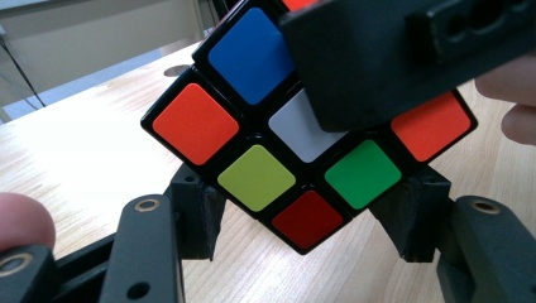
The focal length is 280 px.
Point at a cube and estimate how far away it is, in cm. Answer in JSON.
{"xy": [255, 176], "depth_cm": 8.7}
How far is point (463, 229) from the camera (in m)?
0.063
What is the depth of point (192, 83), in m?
0.066
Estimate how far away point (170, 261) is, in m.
0.054
